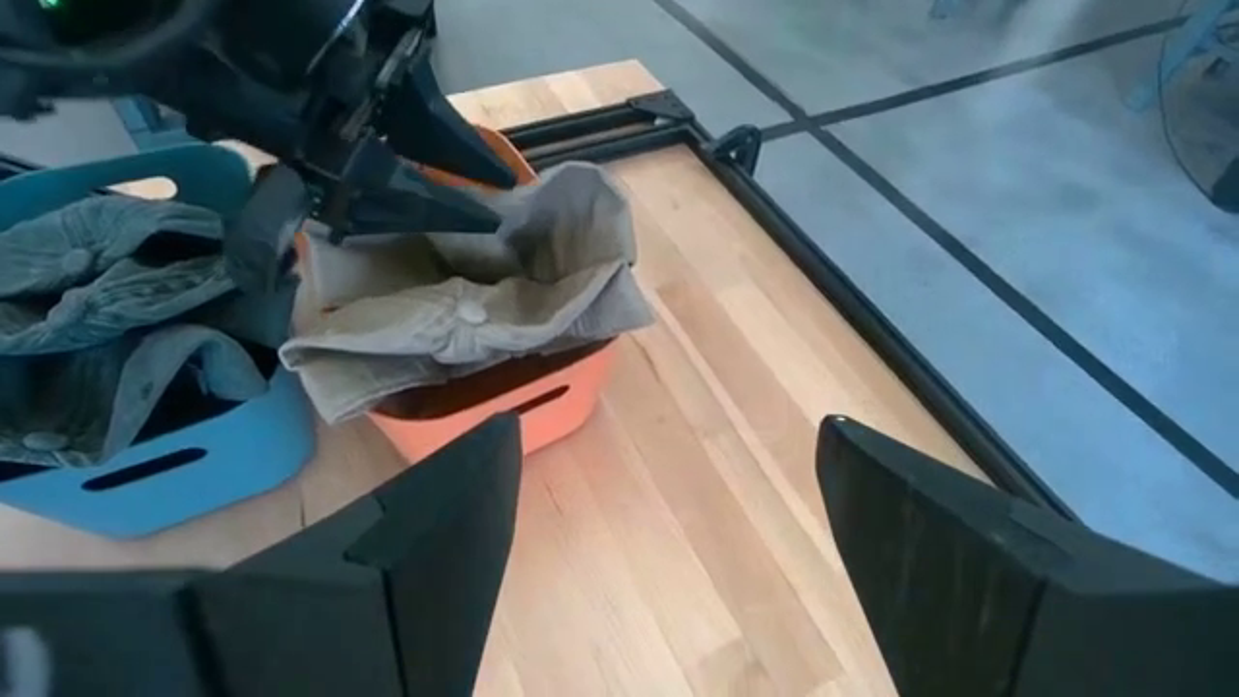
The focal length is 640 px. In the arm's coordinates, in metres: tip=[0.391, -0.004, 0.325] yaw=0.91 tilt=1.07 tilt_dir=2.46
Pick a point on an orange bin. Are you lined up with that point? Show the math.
Orange bin: at (508, 395)
Spot straight below the gripper: below the picture
Gap right in the picture ≈ -0.071 m
Gap up in the picture ≈ 0.169 m
Picture right, in the arm's axes = (cos(yaw), sin(yaw)) = (cos(0.91), sin(0.91)) = (0.614, 0.790)
Picture up, in the arm's axes = (-sin(yaw), cos(yaw)) = (-0.790, 0.614)
Move = gap right · picture right + gap up · picture up = -0.071 · (0.614, 0.790) + 0.169 · (-0.790, 0.614) = (-0.177, 0.048) m
Target = tip + move = (0.391, -0.004) + (-0.177, 0.048) = (0.214, 0.044) m
Distance to move = √((-0.177)² + 0.048²) = 0.183 m
Lined up (within 0.02 m)? 0.183 ≥ 0.02, so no
